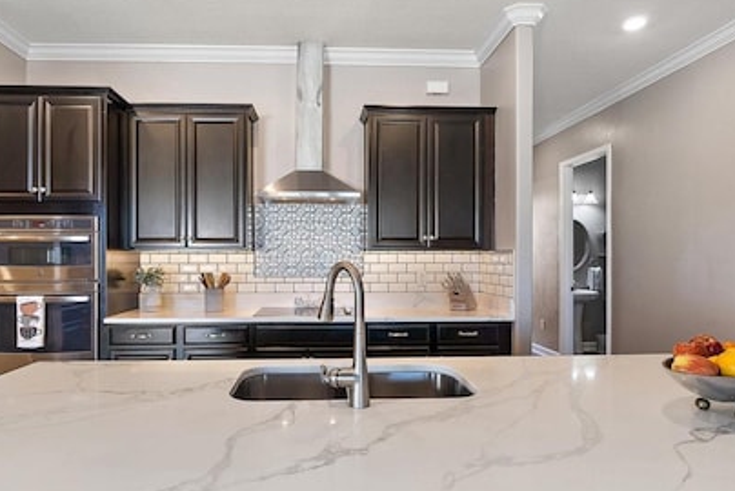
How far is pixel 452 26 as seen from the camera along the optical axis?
12.0 ft

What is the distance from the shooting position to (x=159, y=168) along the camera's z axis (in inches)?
142

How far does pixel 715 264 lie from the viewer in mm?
3876

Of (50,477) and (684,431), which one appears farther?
(684,431)

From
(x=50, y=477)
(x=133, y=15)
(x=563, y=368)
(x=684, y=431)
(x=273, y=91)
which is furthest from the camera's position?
(x=273, y=91)

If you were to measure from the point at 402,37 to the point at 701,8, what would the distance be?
1846 millimetres

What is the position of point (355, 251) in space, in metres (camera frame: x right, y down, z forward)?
(-0.10, 0.06, 4.03)

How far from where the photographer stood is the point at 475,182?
381 centimetres

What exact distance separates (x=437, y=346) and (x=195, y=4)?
8.54 ft

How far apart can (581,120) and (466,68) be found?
7.35ft

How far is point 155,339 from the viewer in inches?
127

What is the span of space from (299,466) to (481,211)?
10.1 feet

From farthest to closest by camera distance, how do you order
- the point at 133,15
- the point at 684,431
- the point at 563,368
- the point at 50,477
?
the point at 133,15 > the point at 563,368 > the point at 684,431 > the point at 50,477

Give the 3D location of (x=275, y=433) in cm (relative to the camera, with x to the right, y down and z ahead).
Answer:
(-20, 40, 111)

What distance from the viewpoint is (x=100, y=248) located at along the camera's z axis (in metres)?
3.21

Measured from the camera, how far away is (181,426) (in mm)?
1147

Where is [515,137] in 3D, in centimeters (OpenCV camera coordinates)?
(93, -68, 347)

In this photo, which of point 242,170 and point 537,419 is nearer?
point 537,419

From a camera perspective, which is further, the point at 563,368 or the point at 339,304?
the point at 339,304

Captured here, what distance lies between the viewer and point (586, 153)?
223 inches

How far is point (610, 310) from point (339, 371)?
4.38 meters

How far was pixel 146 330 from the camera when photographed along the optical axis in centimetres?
324

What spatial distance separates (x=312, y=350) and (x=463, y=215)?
142cm
